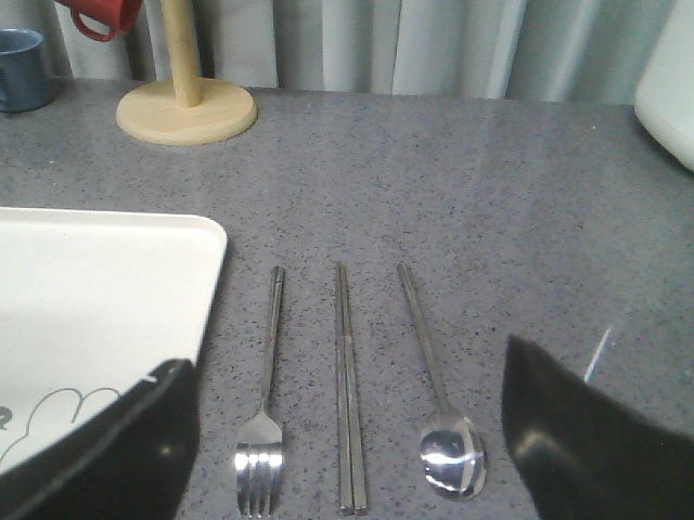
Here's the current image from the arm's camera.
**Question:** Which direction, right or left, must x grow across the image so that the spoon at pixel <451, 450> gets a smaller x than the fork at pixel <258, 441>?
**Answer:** Left

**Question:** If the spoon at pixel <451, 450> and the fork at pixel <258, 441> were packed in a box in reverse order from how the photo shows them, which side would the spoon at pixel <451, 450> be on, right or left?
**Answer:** Left

